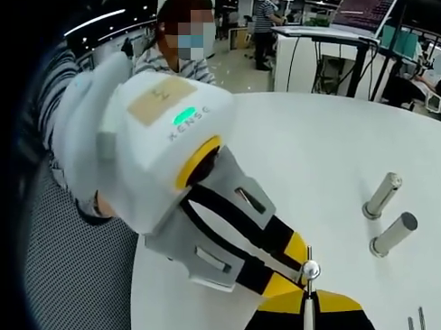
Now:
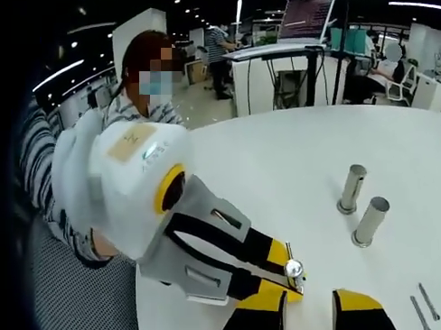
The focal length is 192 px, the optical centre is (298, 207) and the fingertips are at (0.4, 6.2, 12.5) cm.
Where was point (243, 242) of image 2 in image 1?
[263, 229]
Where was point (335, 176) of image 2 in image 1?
[367, 177]
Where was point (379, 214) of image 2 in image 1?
[405, 230]
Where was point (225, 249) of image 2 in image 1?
[243, 232]
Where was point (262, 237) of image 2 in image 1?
[284, 228]
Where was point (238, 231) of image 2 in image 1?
[260, 216]
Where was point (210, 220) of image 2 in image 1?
[232, 199]
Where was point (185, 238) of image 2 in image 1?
[202, 214]
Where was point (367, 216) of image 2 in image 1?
[393, 229]
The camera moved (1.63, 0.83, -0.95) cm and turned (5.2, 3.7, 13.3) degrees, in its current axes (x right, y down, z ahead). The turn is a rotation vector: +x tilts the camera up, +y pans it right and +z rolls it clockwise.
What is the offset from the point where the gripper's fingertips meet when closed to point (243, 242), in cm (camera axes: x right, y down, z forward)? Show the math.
Same point in image 1: (263, 229)
Lens distortion: too large to triangulate
Depth by eye ≈ 14.2 cm
Right of the camera ≈ -4.3 cm
Down from the camera ≈ 2.7 cm
From the fingertips = (right, down, depth) − fingertips = (-4.3, 2.7, 14.2) − (0.4, 6.2, 12.5) = (-4.7, -3.5, 1.7) cm
Would the fingertips close on that exact spot? no
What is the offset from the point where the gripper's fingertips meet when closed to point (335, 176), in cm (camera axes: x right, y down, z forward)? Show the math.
Same point in image 1: (367, 177)
Lens distortion: too large to triangulate
Depth by eye ≈ 28.6 cm
Right of the camera ≈ 5.6 cm
Down from the camera ≈ -4.8 cm
From the fingertips = (right, down, depth) − fingertips = (5.6, -4.8, 28.6) − (0.4, 6.2, 12.5) = (5.2, -11.0, 16.1) cm
Would the fingertips close on that exact spot? no
